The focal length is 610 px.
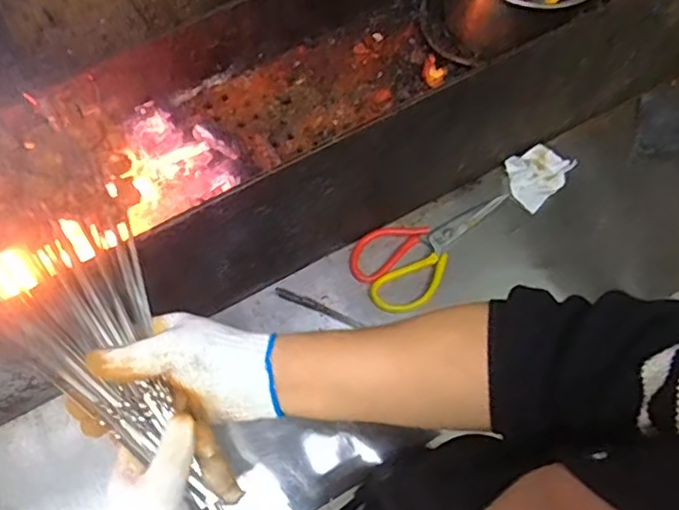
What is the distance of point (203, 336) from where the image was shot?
0.440m

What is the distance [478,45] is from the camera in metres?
0.699

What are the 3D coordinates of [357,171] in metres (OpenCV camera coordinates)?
(0.015, -0.082, 0.615)

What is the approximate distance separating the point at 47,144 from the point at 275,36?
0.298 metres

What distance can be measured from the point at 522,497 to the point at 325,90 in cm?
49.9

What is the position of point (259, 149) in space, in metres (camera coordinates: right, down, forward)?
(-0.086, -0.109, 0.636)

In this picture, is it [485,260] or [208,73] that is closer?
[208,73]

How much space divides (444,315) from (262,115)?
0.341 m

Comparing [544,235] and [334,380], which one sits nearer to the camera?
[334,380]

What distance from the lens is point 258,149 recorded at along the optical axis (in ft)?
2.090

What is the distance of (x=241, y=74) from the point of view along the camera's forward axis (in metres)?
0.681

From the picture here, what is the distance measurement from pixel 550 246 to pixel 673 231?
16.8 cm

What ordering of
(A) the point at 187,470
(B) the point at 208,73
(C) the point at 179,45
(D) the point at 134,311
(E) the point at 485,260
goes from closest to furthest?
(A) the point at 187,470
(D) the point at 134,311
(C) the point at 179,45
(B) the point at 208,73
(E) the point at 485,260

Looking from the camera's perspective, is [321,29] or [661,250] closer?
[321,29]

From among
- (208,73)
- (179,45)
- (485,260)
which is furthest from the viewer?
(485,260)

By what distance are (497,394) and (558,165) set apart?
1.641 ft

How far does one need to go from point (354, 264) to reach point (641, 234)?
0.375 m

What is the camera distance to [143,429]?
1.463ft

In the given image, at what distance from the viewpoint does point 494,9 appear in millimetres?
672

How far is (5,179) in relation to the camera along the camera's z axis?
45.0 centimetres

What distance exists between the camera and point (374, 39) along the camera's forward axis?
0.717 metres

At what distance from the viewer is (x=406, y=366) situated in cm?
42.7

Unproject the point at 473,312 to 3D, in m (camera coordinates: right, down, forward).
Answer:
(0.093, 0.042, 0.444)
